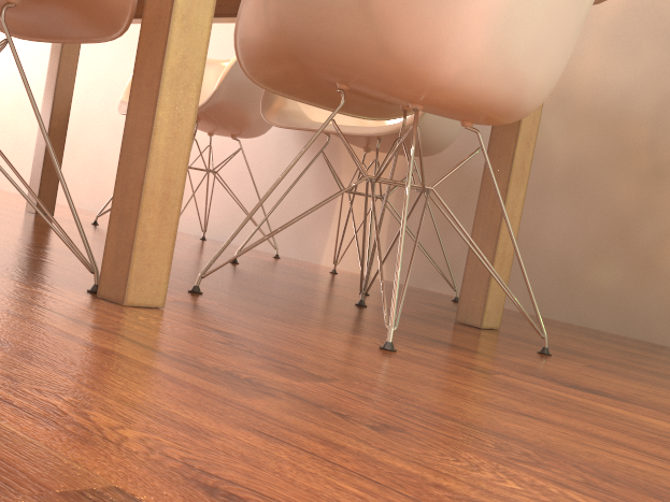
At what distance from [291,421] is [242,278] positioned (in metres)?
1.46

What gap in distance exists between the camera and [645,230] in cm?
269

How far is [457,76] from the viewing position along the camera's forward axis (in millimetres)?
1577

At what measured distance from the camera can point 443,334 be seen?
185 cm

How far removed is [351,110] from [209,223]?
6.80 ft

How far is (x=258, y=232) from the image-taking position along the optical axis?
3.80m

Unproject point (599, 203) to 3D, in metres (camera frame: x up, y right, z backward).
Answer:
(0.14, 0.78, -2.80)

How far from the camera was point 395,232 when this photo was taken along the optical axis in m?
3.32

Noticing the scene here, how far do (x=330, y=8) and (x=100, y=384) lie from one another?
37.3 inches

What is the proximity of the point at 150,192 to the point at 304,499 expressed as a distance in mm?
875

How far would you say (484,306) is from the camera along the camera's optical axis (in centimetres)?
212

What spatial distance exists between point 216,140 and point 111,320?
2836 millimetres

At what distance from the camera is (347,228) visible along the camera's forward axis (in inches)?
137

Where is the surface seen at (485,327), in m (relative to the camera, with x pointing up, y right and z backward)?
(-0.17, 0.34, -2.13)

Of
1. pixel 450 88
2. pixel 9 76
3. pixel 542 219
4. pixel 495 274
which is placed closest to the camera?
pixel 450 88

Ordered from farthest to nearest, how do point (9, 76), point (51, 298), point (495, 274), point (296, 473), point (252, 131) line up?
point (9, 76) > point (252, 131) > point (495, 274) > point (51, 298) > point (296, 473)

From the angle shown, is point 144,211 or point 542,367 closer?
point 144,211

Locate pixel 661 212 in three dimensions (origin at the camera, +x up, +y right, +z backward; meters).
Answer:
(0.11, 0.92, -2.67)

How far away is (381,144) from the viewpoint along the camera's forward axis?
9.16 feet

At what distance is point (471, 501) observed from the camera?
0.70m

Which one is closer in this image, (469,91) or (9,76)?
(469,91)

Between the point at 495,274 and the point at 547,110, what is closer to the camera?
the point at 495,274

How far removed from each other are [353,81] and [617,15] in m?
1.42
